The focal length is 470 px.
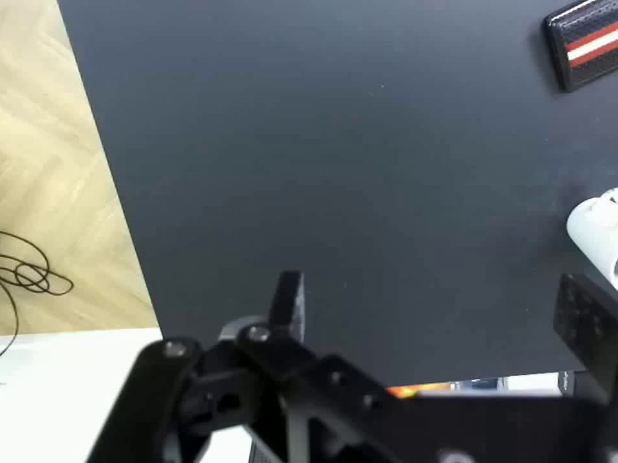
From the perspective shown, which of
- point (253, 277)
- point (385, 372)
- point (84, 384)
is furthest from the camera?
point (84, 384)

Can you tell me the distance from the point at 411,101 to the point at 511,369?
0.463 m

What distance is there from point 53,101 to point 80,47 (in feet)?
3.167

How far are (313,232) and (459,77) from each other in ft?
0.894

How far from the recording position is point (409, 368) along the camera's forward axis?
0.745 meters

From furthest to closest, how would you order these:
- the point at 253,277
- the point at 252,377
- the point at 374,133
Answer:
the point at 253,277 > the point at 374,133 > the point at 252,377

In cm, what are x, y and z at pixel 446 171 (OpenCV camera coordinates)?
(18.0, -7.9, 60.5)

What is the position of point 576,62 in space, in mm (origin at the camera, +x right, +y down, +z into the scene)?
(307, -194, 522)

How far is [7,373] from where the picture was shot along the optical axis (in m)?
1.517

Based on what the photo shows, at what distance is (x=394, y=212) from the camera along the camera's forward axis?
0.633 m

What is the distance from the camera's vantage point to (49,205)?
1525 mm

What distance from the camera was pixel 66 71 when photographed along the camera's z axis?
1363 millimetres

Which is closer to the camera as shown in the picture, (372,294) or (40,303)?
(372,294)

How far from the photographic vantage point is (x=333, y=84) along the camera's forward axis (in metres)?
0.566

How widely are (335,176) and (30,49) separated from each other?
45.35 inches

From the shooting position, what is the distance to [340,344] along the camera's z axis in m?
0.729

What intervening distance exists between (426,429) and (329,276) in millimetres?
604

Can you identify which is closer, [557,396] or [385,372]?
[557,396]

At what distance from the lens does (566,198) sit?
61.5 centimetres

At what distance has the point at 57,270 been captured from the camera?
161.4 centimetres

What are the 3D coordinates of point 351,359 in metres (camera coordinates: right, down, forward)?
(0.067, 0.201, 0.739)

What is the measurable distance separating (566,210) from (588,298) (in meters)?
0.561

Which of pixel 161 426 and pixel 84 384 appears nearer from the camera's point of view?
pixel 161 426
